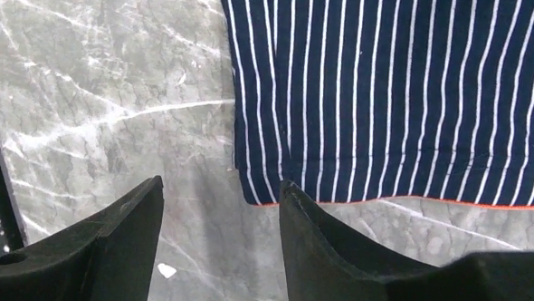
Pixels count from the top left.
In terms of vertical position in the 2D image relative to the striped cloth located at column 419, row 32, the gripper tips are further down.
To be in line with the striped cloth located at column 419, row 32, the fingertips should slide 7.6 cm right.
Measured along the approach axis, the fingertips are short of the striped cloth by 4.4 cm.
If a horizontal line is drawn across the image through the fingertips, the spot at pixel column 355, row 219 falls below it.
